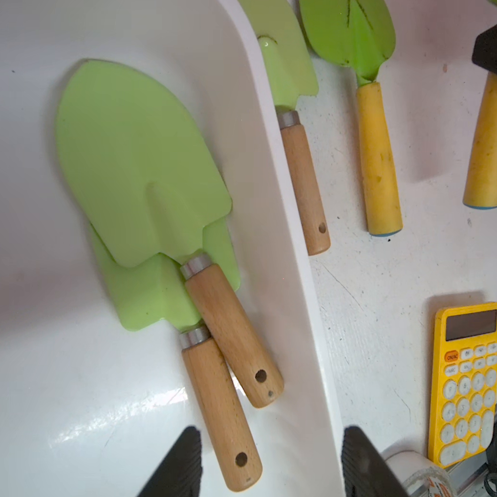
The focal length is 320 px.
1. 10 centimeters forward along the gripper axis — would that still leave it short of the shovel located at (343, 10)?
A. Yes B. No
A
2. How far should you strafe to line up with the yellow handle located at (379, 171)?
A. right: 8 centimeters B. left: 8 centimeters
A
3. Across and up/down, how far is the shovel located at (343, 10) from where the TCP is pointing?
A. left: 5 centimeters, down: 14 centimeters B. right: 5 centimeters, down: 14 centimeters C. left: 5 centimeters, up: 14 centimeters D. right: 5 centimeters, up: 14 centimeters
D
4. From this vantage point, how far off is the calculator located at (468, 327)?
A. 95 centimeters B. 28 centimeters C. 16 centimeters D. 52 centimeters
B
5. How far off is the yellow handle located at (379, 171) from whoever took this picture?
A. 80 centimeters B. 12 centimeters C. 43 centimeters D. 23 centimeters
D
6. Which direction and how far sideways to align the fingertips with the calculator?
A. right: 18 centimeters B. left: 18 centimeters
A
7. Seen from my wrist camera, is the yellow handle located at (379, 171) above or below my line, and how far?
A. down: 4 centimeters B. up: 4 centimeters
B
